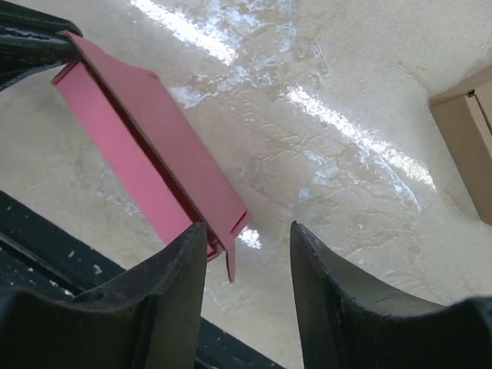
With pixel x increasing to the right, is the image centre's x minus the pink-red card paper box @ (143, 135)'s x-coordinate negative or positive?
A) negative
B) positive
B
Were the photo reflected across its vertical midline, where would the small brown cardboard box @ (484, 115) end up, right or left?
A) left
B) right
A
